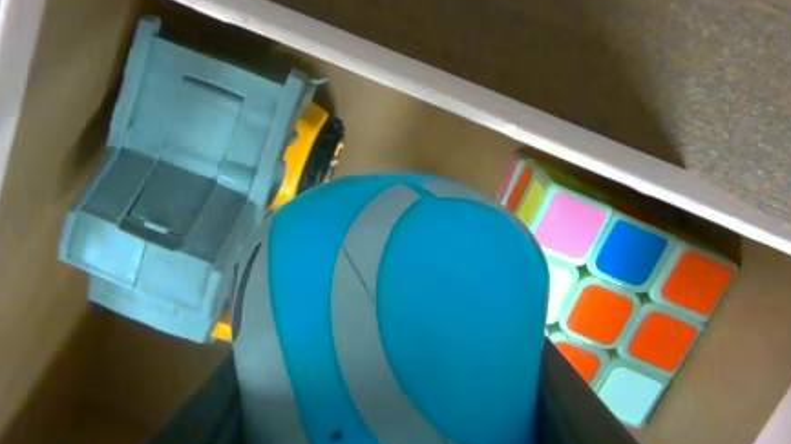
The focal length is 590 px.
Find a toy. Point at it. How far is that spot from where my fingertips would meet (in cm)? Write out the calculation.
Where the fingertips would meet: at (371, 369), depth ~ 9.5 cm
Toy: at (192, 178), depth ~ 15.9 cm
Ahead = object depth - fingertip depth = 15.9 - 9.5 = 6.4 cm
Right of the fingertips ~ -4.8 cm
Down from the fingertips ~ -2.8 cm
Distance = sqrt(ahead**2 + right**2 + down**2) = sqrt(6.4**2 + (-4.8)**2 + (-2.8)**2) = 8.5 cm
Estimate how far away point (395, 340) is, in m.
0.076
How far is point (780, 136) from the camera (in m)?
0.206
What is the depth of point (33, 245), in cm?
16.5
